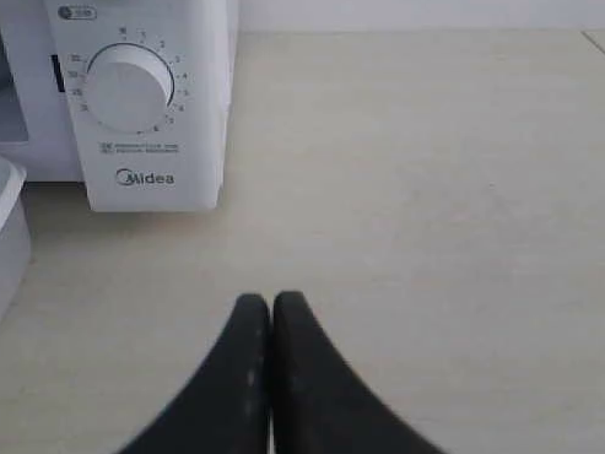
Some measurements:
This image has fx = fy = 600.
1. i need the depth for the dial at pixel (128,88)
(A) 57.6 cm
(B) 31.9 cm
B
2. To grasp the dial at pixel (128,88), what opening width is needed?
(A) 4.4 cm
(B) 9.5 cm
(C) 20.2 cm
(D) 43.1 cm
A
